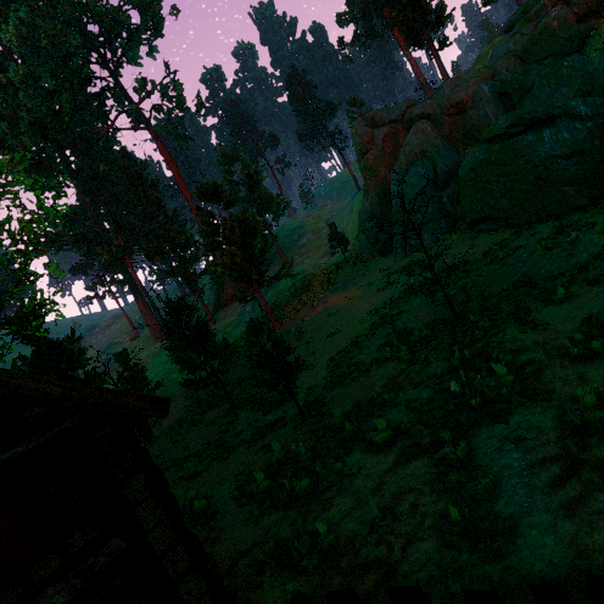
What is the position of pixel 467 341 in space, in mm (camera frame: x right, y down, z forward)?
(4764, 1148, 11138)

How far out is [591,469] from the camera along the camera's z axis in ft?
16.7

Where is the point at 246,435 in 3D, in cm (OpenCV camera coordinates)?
(-200, 481, 1405)

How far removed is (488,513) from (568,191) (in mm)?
15916

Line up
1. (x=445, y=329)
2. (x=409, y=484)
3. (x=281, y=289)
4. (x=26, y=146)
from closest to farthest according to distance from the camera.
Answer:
(x=409, y=484) → (x=445, y=329) → (x=281, y=289) → (x=26, y=146)

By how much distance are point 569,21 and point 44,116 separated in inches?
2222

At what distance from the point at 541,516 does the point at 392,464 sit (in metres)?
3.08

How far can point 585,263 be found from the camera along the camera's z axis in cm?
1204

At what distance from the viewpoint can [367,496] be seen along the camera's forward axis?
22.9ft

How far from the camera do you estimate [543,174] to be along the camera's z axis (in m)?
17.0

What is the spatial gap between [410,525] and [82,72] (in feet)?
209

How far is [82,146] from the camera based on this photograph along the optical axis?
51.3 metres

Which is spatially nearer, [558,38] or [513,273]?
[513,273]

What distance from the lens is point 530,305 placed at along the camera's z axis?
37.8ft

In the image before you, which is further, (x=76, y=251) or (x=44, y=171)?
(x=76, y=251)

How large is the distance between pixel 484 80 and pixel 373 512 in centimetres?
3258

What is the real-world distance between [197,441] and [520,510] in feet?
46.0

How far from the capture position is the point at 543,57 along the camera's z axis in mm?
26661

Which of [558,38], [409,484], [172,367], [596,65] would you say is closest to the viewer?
[409,484]

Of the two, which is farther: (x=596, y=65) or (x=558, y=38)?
(x=558, y=38)

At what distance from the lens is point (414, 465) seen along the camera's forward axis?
7158 millimetres

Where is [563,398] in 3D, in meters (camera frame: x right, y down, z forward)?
(4.71, 1.75, 6.90)

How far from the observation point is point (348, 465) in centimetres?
835
